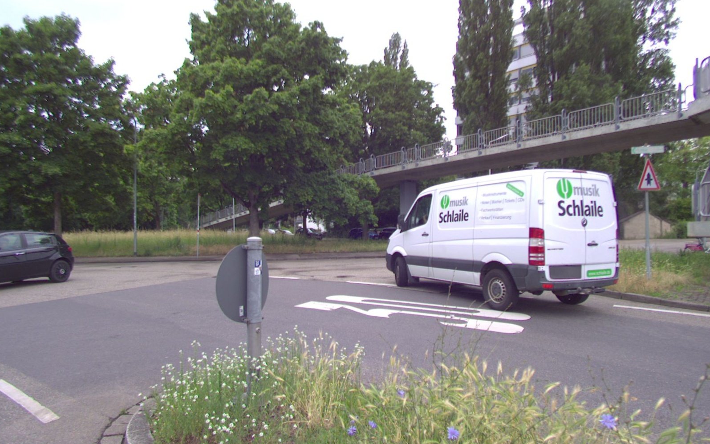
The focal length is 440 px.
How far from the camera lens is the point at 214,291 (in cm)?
1017

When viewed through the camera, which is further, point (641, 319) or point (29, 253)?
point (29, 253)

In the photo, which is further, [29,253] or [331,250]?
[331,250]

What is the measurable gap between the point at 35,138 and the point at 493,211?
21422mm

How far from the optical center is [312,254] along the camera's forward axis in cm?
2476

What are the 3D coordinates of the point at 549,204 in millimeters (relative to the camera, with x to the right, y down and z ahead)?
(2928, -258, 6834)

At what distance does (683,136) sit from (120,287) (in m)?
21.9

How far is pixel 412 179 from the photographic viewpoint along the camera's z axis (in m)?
29.6

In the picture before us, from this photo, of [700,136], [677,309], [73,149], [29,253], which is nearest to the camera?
[677,309]

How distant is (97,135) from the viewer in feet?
68.9

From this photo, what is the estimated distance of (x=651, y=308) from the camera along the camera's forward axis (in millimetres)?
8261

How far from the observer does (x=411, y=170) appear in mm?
28302

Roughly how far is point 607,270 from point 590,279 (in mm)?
451

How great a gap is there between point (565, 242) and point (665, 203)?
5.20 metres

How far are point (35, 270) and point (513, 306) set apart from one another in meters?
11.6

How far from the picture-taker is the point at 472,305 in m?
8.28

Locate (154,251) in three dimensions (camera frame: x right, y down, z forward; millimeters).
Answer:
(-11372, 1650, 24745)

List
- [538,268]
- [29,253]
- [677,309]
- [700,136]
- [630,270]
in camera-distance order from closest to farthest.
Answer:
[538,268] → [630,270] → [677,309] → [29,253] → [700,136]

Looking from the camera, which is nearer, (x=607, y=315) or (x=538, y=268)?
(x=538, y=268)

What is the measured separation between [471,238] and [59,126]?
23.5 meters

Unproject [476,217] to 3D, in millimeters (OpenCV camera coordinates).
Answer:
(2184, -71, 8091)

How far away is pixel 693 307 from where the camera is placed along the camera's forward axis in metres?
8.32

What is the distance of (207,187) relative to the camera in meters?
25.1
